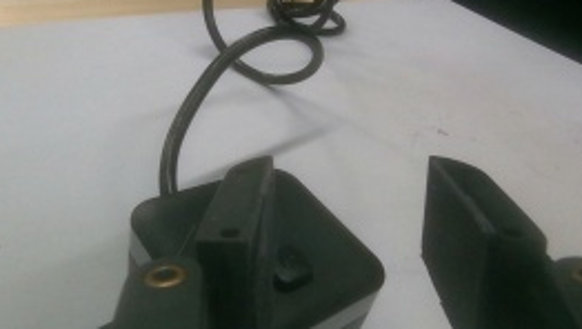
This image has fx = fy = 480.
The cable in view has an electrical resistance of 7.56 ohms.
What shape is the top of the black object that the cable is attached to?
It is a square with rounded corners.
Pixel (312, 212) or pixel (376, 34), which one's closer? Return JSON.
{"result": "pixel (312, 212)"}
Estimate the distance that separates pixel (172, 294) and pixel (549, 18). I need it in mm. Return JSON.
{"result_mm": 855}
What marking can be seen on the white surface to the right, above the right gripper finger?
A few small dark specks
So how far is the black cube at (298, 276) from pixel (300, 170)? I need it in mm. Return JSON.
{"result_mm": 145}
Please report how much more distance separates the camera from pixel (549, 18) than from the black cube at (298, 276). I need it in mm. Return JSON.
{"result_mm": 632}
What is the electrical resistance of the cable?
7.56 ohms
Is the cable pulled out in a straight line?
No, it curves and loops.
